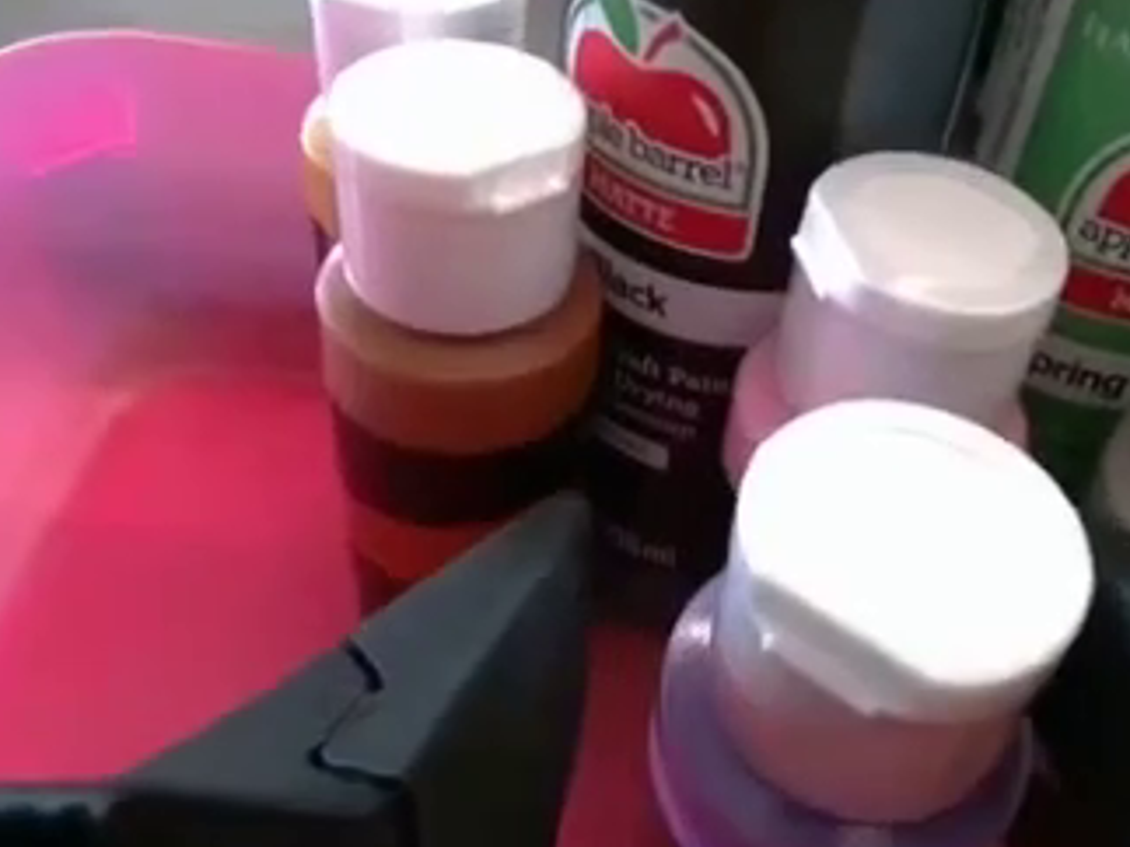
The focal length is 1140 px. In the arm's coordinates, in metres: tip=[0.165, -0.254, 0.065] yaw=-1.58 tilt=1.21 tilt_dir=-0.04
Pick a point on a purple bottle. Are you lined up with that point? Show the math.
Purple bottle: at (851, 701)
Going straight down, the gripper lands at: (828, 548)
Error right in the image ≈ -0.003 m
Error up in the image ≈ -0.028 m
Image right, in the arm's axes = (cos(yaw), sin(yaw)) = (cos(-1.58), sin(-1.58)) = (-0.009, -1.000)
Image up, in the arm's axes = (-sin(yaw), cos(yaw)) = (1.000, -0.009)
Move = error right × image right + error up × image up = -0.003 × (-0.009, -1.000) + (-0.028) × (1.000, -0.009) = (-0.028, 0.003) m
Target = tip + move = (0.165, -0.254) + (-0.028, 0.003) = (0.137, -0.251) m
Length of the move = √((-0.028)² + 0.003²) = 0.028 m
Lined up (within 0.02 m)? 0.028 ≥ 0.02, so no
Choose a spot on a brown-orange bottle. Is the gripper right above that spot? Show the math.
Brown-orange bottle: at (456, 295)
Going straight down, the gripper lands at: (828, 548)
Error right in the image ≈ -0.038 m
Error up in the image ≈ 0.025 m
Image right, in the arm's axes = (cos(yaw), sin(yaw)) = (cos(-1.58), sin(-1.58)) = (-0.009, -1.000)
Image up, in the arm's axes = (-sin(yaw), cos(yaw)) = (1.000, -0.009)
Move = error right × image right + error up × image up = -0.038 × (-0.009, -1.000) + 0.025 × (1.000, -0.009) = (0.025, 0.038) m
Target = tip + move = (0.165, -0.254) + (0.025, 0.038) = (0.190, -0.216) m
Length of the move = √(0.025² + 0.038²) = 0.045 m
Lined up (within 0.02 m)? 0.045 ≥ 0.02, so no
